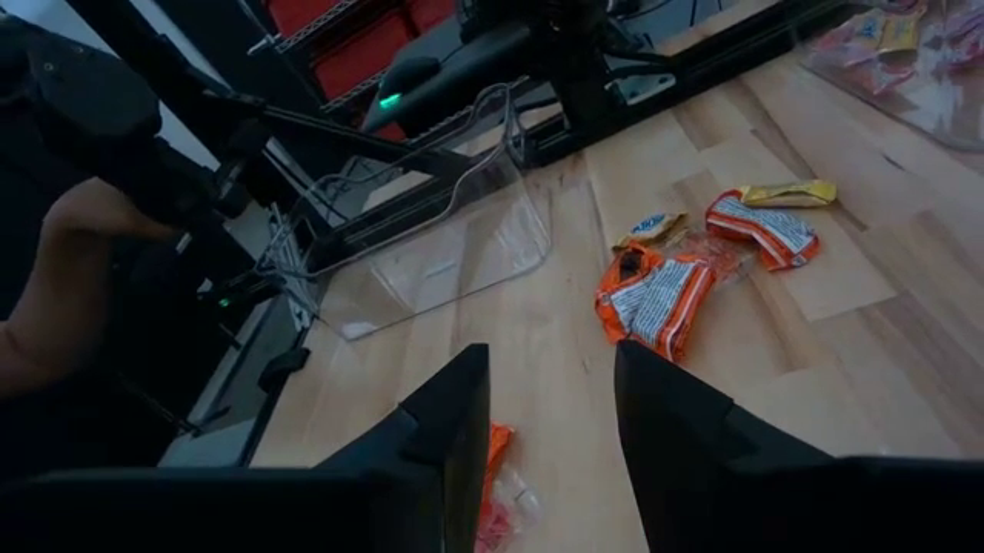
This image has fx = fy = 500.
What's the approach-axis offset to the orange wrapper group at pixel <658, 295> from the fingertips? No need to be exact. about 18 cm
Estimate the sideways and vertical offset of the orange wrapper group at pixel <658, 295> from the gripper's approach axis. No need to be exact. right by 8 cm; down by 6 cm
